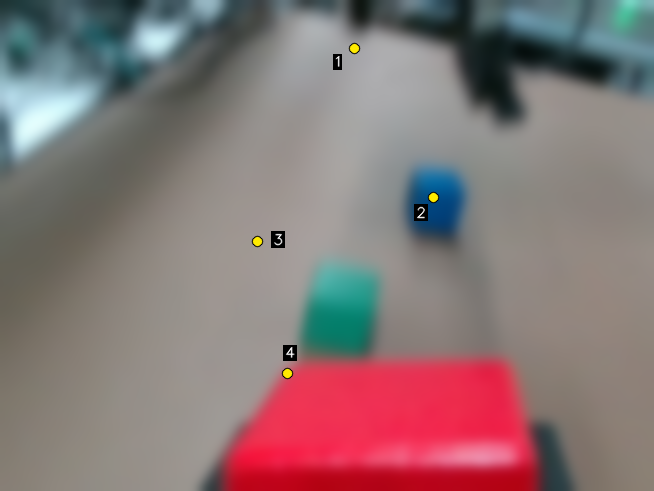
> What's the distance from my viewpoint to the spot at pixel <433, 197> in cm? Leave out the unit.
75.4
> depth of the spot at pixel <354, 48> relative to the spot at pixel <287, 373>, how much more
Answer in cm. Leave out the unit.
119.9
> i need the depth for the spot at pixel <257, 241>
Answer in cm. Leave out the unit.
70.2
